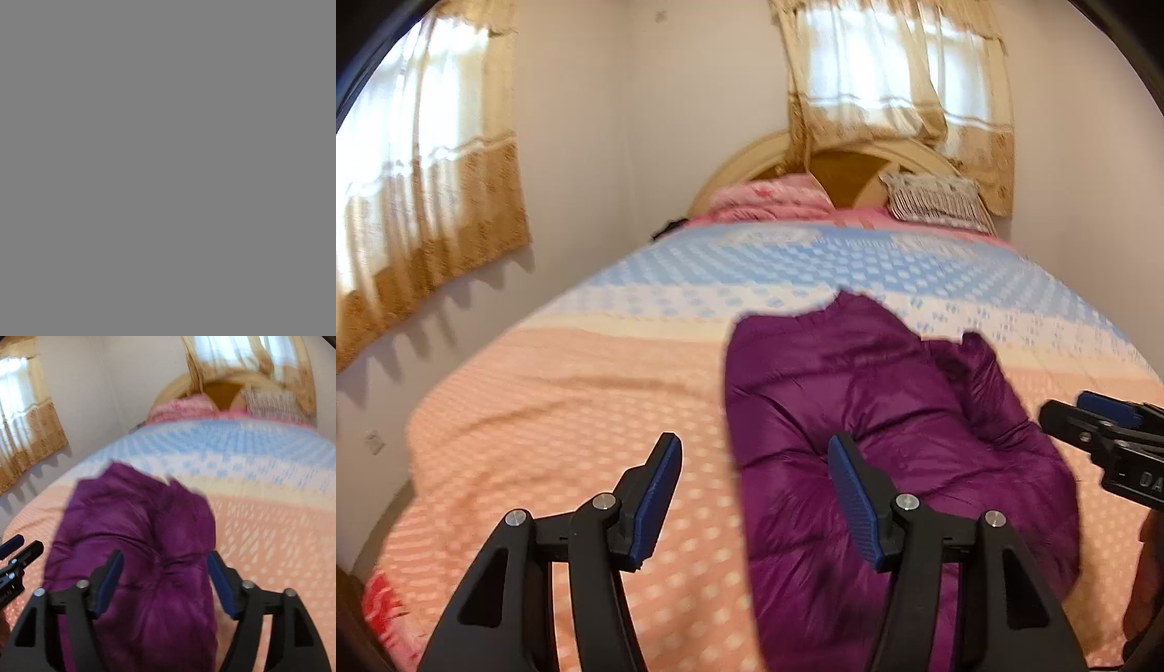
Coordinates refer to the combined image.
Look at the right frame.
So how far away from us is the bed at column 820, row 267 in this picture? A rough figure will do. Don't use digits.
Seventy-two centimetres
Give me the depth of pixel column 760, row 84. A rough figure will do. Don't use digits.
One hundred thirty-nine centimetres
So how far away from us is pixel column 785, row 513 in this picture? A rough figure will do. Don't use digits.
Sixteen centimetres
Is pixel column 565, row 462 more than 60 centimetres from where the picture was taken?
No
